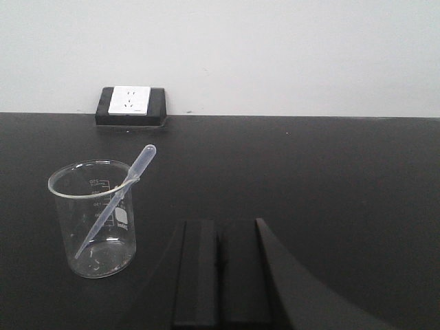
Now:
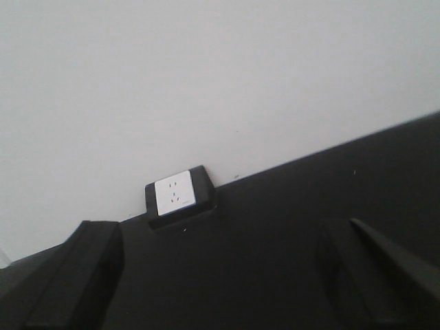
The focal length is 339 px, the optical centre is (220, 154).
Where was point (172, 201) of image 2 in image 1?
[125, 105]
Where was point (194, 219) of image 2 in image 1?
[140, 127]
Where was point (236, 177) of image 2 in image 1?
[189, 112]
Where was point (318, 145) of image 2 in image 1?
[266, 111]
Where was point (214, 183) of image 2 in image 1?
[167, 109]
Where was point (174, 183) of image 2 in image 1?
[133, 93]
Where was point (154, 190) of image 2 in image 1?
[112, 92]
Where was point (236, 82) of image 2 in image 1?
[221, 26]
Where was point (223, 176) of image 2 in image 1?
[177, 107]
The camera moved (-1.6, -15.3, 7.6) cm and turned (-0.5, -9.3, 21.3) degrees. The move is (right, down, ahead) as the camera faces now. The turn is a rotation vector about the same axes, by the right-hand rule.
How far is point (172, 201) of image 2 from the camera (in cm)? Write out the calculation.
In image 1: (125, 105)
Lens distortion: small
Without the rotation = (125, 105) rotated by (0.5, 9.3, -21.3) degrees = (170, 130)
Shift in y = 130 - 201 = -71 px
Pixels from centre = 130 - 154 = -24 px
Depth = (focal length × move down - pixels from centre × move ahead) / shift = (339 × (-15.3) - (-24) × 7.6) / (-71) = (-5186.7 - (-182.4)) / (-71) = -5004.3 / (-71) = 70.5 cm
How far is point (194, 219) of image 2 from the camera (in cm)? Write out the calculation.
In image 1: (140, 127)
Lens distortion: small
Without the rotation = (140, 127) rotated by (0.5, 9.3, -21.3) degrees = (190, 145)
Shift in y = 145 - 219 = -74 px
Pixels from centre = 145 - 154 = -9 px
Depth = (focal length × move down - pixels from centre × move ahead) / shift = (339 × (-15.3) - (-9) × 7.6) / (-74) = (-5186.7 - (-68.4)) / (-74) = -5118.3 / (-74) = 69.2 cm
